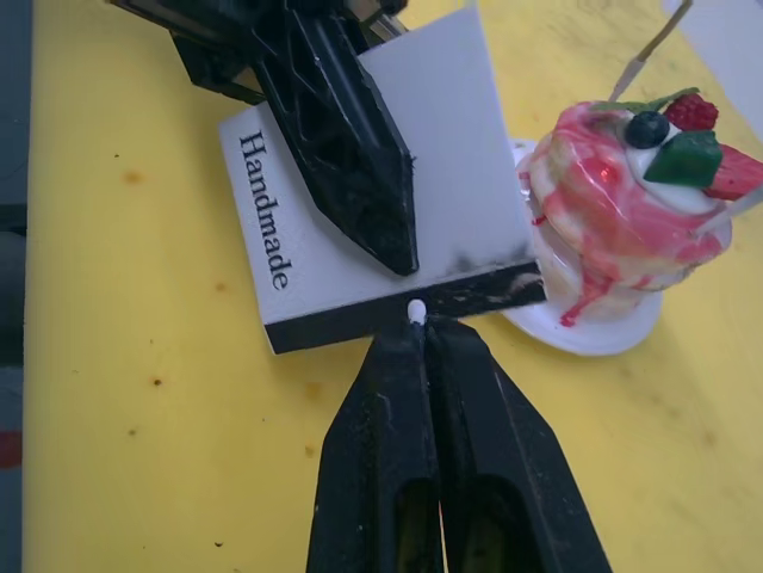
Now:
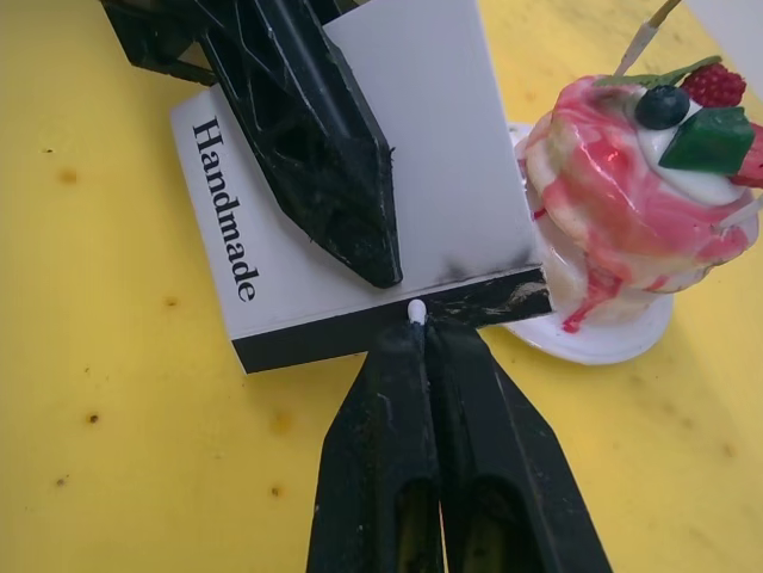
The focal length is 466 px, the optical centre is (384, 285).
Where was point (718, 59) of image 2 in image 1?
[695, 90]
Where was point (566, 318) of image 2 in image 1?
[564, 313]
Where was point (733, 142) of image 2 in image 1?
[705, 161]
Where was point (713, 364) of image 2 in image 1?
[698, 362]
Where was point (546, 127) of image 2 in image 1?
[547, 144]
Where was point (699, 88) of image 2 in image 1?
[679, 114]
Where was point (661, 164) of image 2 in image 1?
[645, 178]
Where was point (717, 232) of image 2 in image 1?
[693, 237]
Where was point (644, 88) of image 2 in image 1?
[632, 114]
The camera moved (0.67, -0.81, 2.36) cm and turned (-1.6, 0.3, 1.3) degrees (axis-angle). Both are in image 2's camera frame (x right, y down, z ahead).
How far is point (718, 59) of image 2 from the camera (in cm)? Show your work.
Same point in image 1: (695, 90)
Lens distortion: small
Without the rotation = (695, 90) rotated by (1.6, -0.3, -1.3) degrees = (691, 68)
Shift in x = 691 − 718 = -27 px
Pixels from centre = 691 − 384 = 307 px
Depth = (focal length × move right − pixels from centre × move ahead) / shift = (466 × 0.67 − 307 × 2.36) / (-27) = (312.22 − 724.52) / (-27) = -412.3 / (-27) = 15.3 cm
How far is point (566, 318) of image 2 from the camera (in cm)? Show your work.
Same point in image 1: (564, 313)
Lens distortion: small
Without the rotation = (564, 313) rotated by (1.6, -0.3, -1.3) degrees = (561, 296)
Shift in y = 296 − 318 = -22 px
Pixels from centre = 296 − 285 = 11 px
Depth = (focal length × move down − pixels from centre × move ahead) / shift = (466 × (-0.81) − 11 × 2.36) / (-22) = (-377.46 − 25.96) / (-22) = -403.42 / (-22) = 18.3 cm
